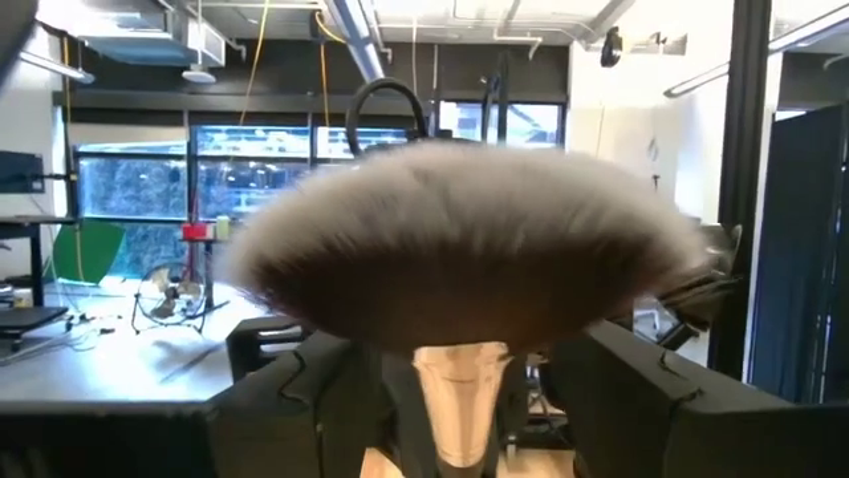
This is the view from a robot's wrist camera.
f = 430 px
fingertips to the fluffy-tipped brush located at (472, 243) under 100 mm? (Y/N) Y
